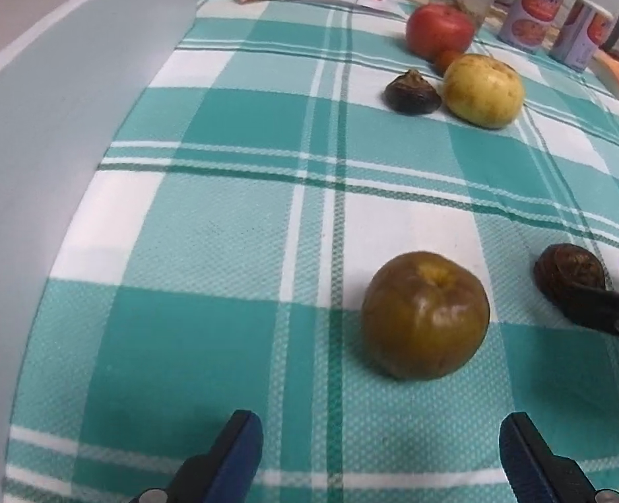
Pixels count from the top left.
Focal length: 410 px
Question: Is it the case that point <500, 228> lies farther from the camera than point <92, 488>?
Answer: Yes.

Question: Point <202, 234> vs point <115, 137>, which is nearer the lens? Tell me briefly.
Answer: It looks like point <202, 234> is nearer.

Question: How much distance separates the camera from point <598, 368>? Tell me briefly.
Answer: Depth: 16 centimetres.

